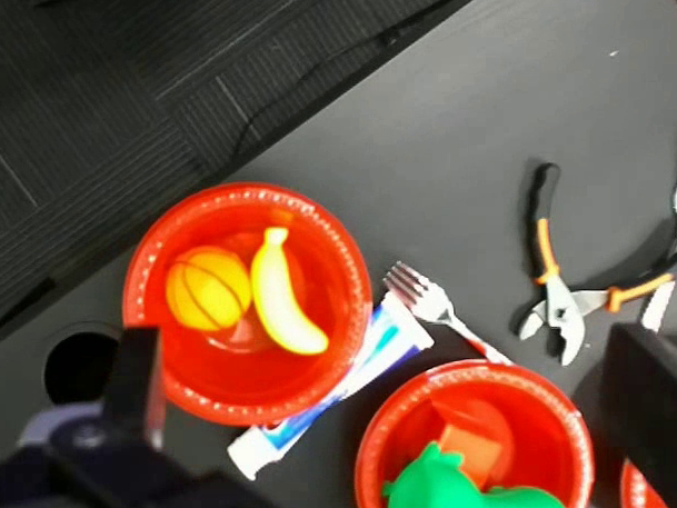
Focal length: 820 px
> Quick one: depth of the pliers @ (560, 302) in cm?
The camera depth at the pliers @ (560, 302) is 64.9 centimeters.
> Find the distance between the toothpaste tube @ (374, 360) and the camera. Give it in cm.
From the viewpoint of this photo, the toothpaste tube @ (374, 360) is 63.3 centimeters away.
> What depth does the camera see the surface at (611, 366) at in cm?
The camera depth at the surface at (611, 366) is 16.4 centimeters.
